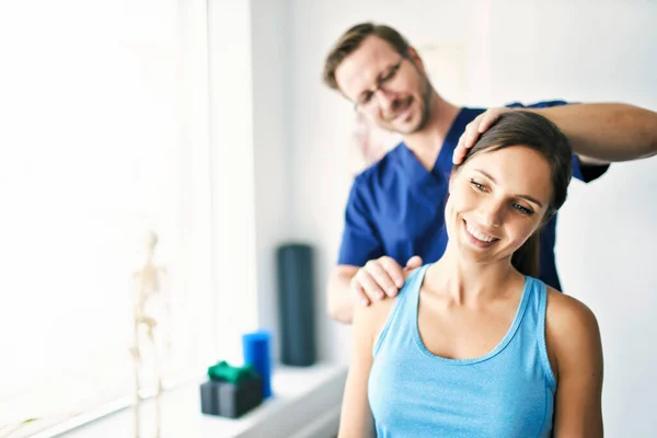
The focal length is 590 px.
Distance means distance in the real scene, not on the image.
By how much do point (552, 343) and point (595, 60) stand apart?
1047 mm

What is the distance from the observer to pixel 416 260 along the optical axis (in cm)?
130

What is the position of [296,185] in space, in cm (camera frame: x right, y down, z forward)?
(-13, -13, 237)

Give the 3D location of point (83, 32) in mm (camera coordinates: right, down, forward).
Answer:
(-719, -548, 1734)

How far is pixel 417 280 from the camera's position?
3.94 ft

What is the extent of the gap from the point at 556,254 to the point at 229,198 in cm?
114

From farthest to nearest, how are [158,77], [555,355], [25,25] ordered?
[158,77], [25,25], [555,355]

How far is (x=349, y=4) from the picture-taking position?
2.20 m

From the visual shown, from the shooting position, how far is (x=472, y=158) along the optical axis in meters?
1.08

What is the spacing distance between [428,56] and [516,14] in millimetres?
326

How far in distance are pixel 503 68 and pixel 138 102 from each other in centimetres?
118

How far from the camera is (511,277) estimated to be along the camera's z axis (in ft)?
3.75

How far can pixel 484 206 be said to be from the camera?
1041 millimetres

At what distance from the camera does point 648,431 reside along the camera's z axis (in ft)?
5.69

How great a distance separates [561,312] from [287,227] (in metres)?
1.44

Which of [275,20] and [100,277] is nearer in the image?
[100,277]

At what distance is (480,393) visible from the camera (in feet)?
3.37

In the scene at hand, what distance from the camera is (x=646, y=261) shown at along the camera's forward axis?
5.63 ft

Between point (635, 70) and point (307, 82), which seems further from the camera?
point (307, 82)

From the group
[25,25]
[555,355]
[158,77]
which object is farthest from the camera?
[158,77]

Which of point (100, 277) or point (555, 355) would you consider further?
point (100, 277)

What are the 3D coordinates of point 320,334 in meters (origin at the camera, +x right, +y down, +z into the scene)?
(-0.03, 0.47, 2.39)

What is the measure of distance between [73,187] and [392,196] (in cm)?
92
